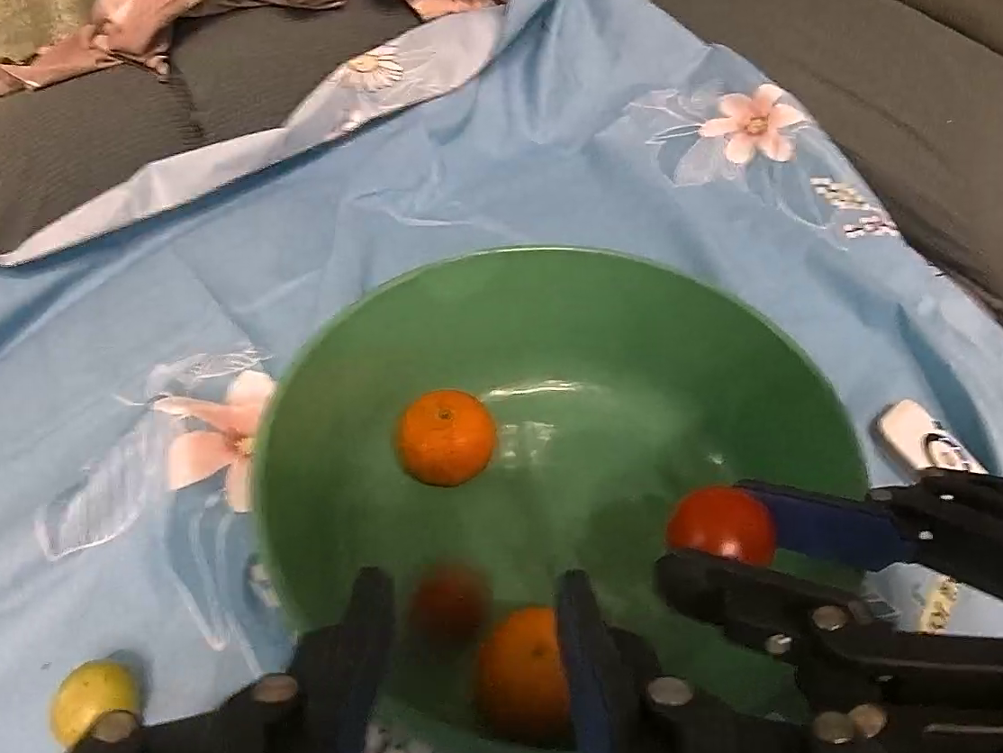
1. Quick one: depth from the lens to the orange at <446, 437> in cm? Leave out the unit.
22.6
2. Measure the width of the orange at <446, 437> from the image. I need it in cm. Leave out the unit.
4.2
